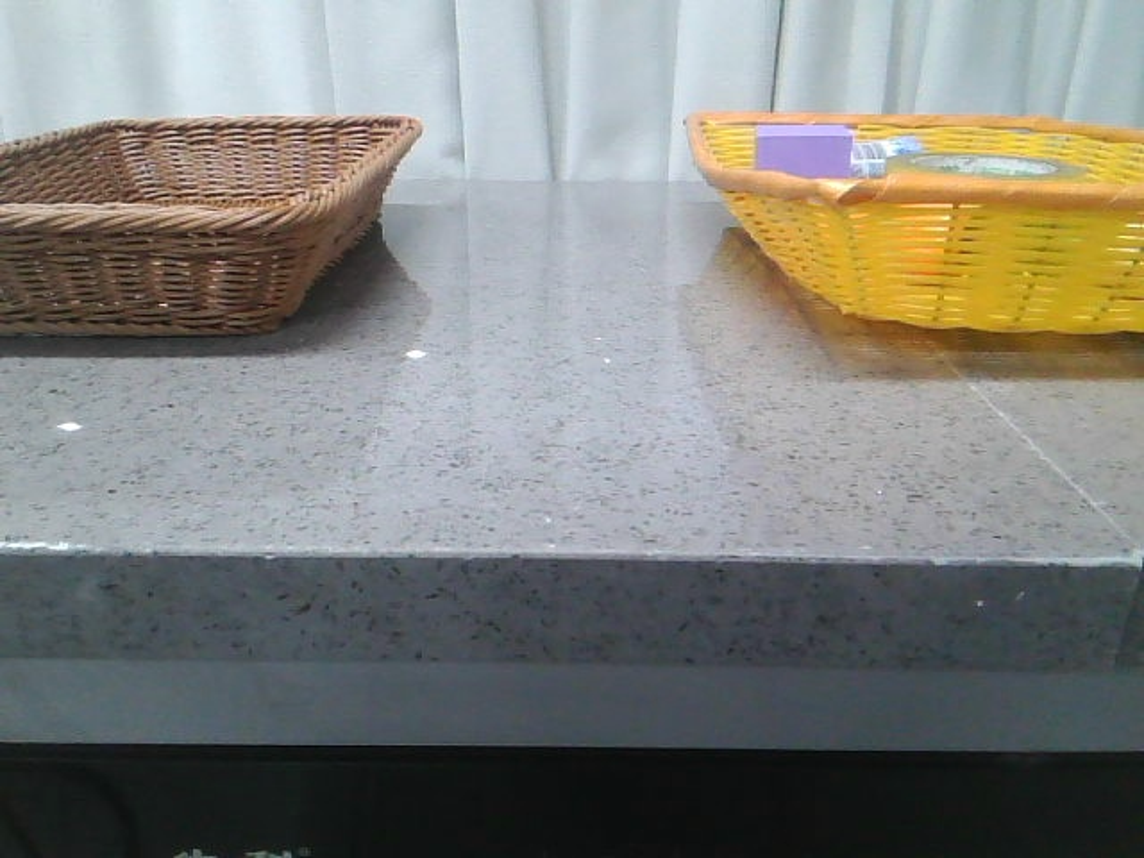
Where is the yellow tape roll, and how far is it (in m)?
(955, 165), 0.573 m
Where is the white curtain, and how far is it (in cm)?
(499, 90), 79.7 cm
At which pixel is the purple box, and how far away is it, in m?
(808, 149), 0.568 m
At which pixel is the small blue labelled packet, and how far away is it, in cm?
(867, 159), 64.0 cm
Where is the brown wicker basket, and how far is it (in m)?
(124, 224), 0.359 m
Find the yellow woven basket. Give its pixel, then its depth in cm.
(1064, 251), 34.0 cm
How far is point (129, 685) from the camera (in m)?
0.294
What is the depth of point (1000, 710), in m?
0.294
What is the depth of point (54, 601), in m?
0.259
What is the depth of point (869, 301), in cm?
36.2
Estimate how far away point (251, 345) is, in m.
0.416
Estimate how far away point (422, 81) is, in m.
0.802
